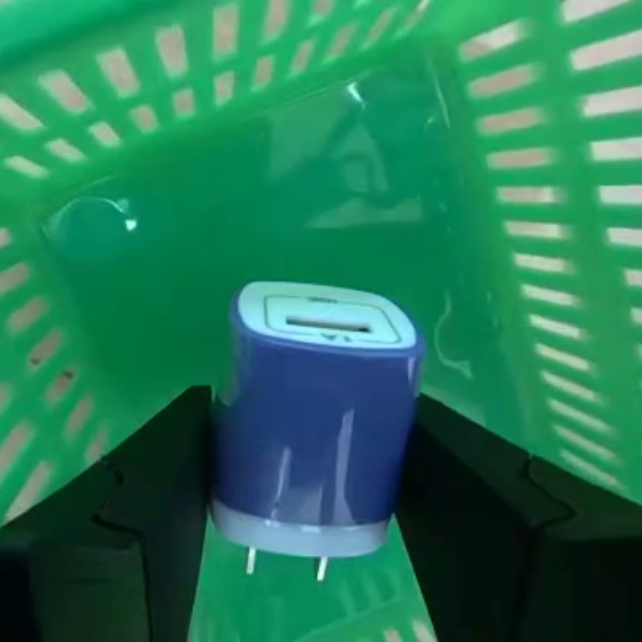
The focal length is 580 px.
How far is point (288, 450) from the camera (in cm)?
8.2
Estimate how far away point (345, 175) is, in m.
0.12
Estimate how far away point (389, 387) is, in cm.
8.1
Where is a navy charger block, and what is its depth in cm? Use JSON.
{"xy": [314, 419], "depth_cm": 8.1}
